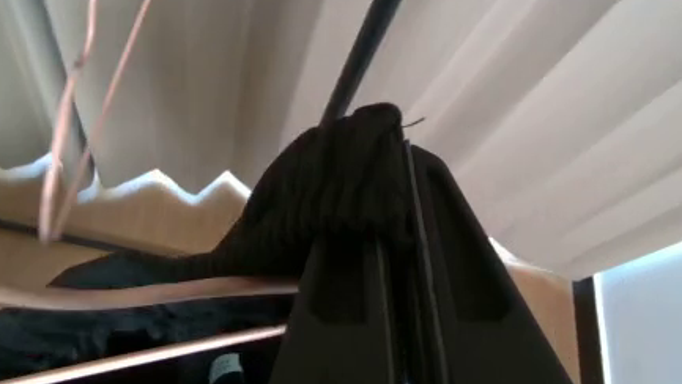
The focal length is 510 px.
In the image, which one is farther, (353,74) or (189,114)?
(189,114)

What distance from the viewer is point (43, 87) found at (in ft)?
3.166

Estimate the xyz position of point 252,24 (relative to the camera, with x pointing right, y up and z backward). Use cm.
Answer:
(-12.7, 24.6, -74.4)

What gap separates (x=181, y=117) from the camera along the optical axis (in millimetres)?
1000

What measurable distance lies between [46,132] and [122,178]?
184mm

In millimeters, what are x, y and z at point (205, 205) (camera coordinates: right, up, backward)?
(-328, -33, -1251)

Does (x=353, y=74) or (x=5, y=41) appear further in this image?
(x=5, y=41)

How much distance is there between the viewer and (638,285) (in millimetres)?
1360

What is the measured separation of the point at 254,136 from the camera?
1017 mm

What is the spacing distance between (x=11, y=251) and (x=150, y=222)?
282 millimetres

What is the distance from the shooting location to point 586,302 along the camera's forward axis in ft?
4.999

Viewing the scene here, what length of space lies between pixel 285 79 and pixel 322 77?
65 mm

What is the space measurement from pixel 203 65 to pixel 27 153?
612 mm

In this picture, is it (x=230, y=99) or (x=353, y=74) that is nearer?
(x=353, y=74)

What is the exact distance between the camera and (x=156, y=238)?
117.9 cm

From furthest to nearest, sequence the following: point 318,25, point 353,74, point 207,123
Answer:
point 207,123 > point 318,25 > point 353,74

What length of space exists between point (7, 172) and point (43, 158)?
8.3 cm

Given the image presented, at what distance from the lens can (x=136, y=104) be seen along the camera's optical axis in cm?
98.4

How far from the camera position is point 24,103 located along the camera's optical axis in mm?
1018

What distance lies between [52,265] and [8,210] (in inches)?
6.96

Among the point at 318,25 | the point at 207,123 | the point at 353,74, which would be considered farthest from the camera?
the point at 207,123

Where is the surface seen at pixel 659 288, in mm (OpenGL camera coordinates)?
(831, -253, -1292)

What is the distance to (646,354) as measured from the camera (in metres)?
1.304
